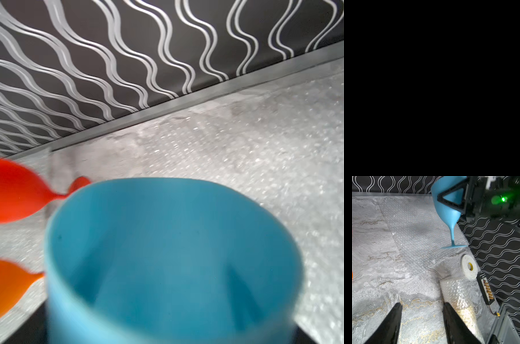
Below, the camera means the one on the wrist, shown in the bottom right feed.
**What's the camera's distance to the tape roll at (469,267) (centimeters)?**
50.3 cm

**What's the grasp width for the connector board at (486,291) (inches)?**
2.1 in

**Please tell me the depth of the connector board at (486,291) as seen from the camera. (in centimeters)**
49.4 cm

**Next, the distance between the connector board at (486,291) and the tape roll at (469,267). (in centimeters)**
14.8 cm

